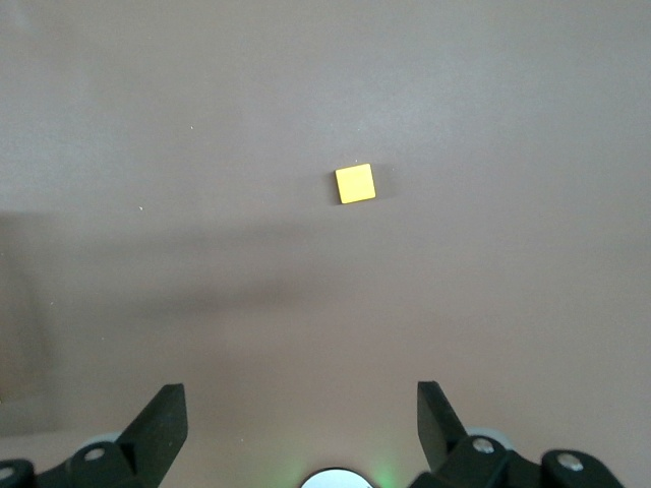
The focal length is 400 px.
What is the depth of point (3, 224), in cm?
62.7
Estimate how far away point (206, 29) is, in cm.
56.7
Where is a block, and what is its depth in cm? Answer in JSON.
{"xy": [356, 185], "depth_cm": 57.9}
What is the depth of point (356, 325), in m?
0.67
